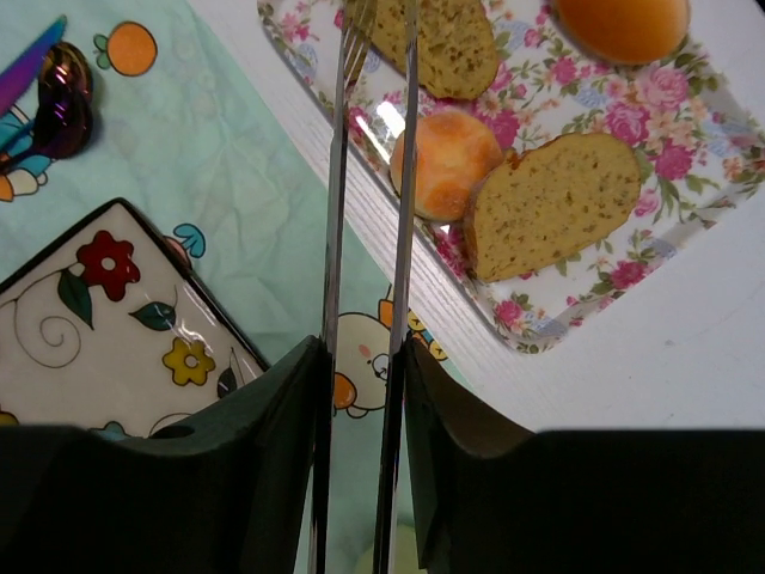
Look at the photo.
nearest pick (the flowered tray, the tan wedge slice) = The tan wedge slice
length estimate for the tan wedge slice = 4.4 inches
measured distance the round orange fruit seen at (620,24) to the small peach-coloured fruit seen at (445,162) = 5.2 inches
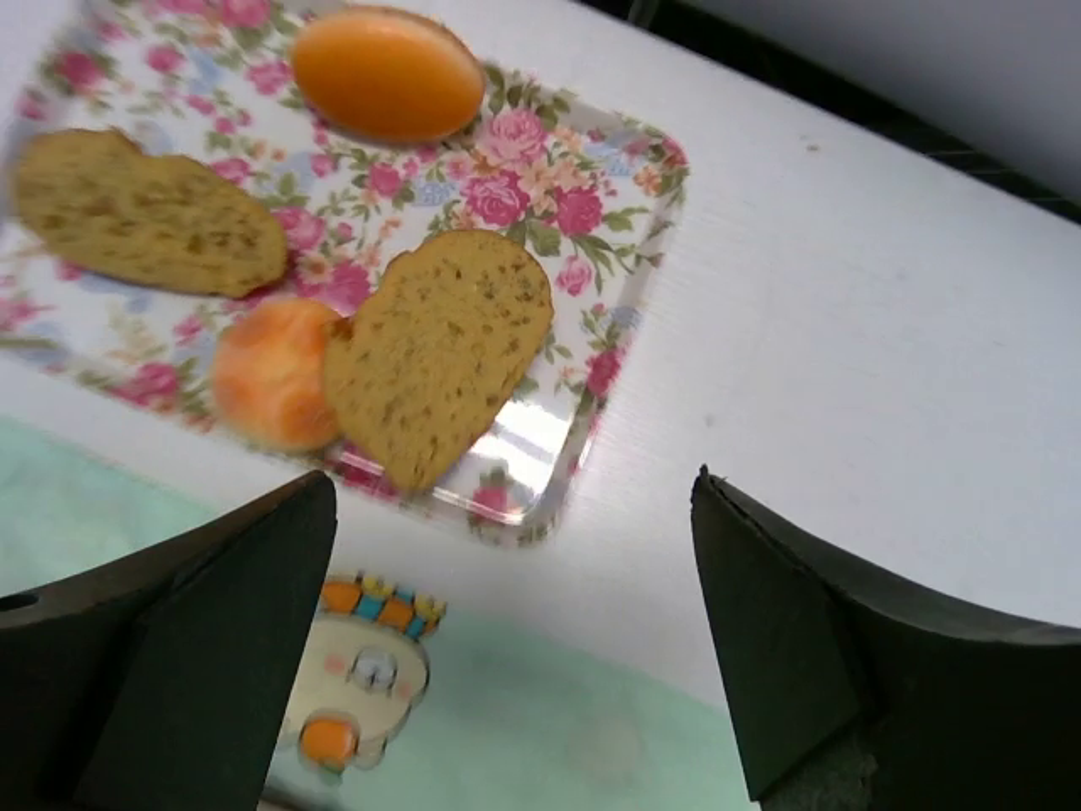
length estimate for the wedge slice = 4.3 inches
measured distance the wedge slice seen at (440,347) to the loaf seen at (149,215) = 5.3 inches
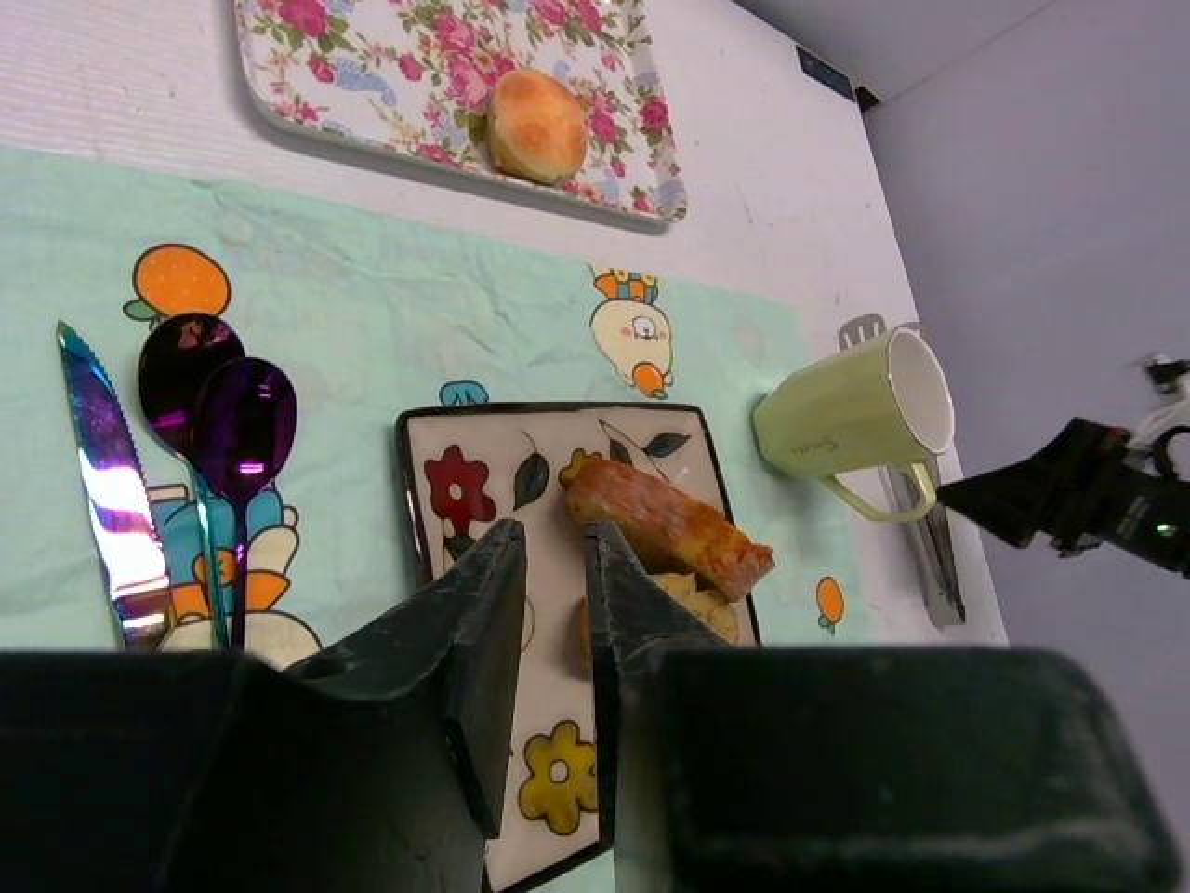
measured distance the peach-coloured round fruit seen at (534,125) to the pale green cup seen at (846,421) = 10.0 inches
